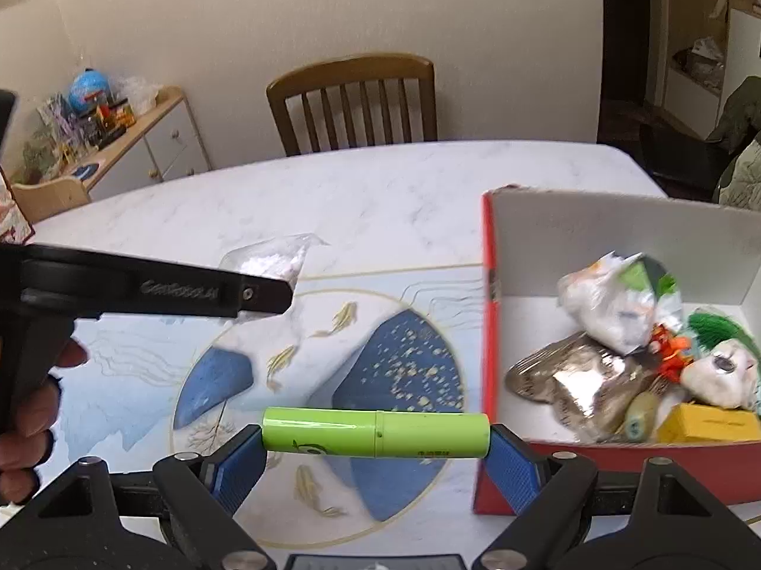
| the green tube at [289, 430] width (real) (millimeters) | 15 |
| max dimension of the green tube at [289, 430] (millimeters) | 71 |
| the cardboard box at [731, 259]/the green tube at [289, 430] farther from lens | cardboard box |
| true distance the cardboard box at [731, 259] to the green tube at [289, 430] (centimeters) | 39.9 |
